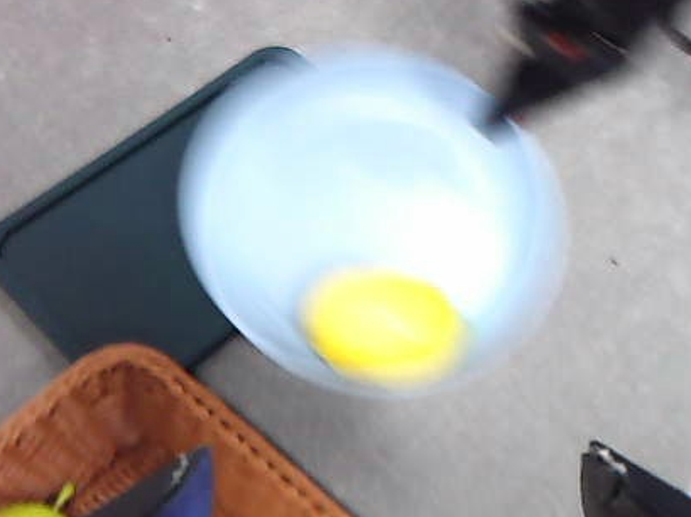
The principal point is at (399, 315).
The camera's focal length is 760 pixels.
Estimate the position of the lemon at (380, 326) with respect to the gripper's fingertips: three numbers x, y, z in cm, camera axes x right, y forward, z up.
(-0.8, 19.2, 2.2)
